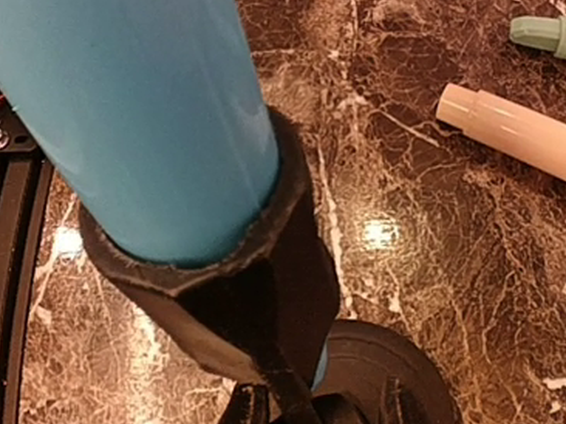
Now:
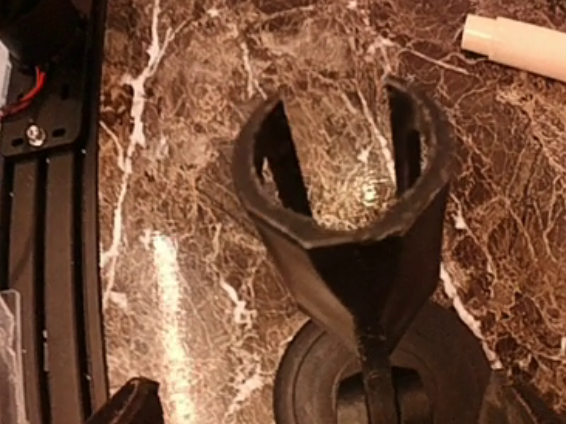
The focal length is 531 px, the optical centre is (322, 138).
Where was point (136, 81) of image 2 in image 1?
hidden
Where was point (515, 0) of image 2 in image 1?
[508, 72]
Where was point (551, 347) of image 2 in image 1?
out of view
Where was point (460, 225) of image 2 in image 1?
[394, 307]
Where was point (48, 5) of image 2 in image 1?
hidden
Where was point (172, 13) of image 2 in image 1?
hidden
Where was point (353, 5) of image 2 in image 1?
[334, 55]
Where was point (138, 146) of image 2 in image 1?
hidden
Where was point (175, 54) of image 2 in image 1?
hidden
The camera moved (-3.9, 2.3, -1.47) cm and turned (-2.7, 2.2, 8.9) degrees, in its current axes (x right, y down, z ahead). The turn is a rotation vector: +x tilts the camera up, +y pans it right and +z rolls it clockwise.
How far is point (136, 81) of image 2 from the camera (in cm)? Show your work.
Same point in image 1: hidden, so can't triangulate
Estimated depth ~ 36.3 cm
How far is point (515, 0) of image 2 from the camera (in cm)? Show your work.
Same point in image 1: (508, 72)
Lens distortion: too large to triangulate
Estimated depth ~ 37.9 cm
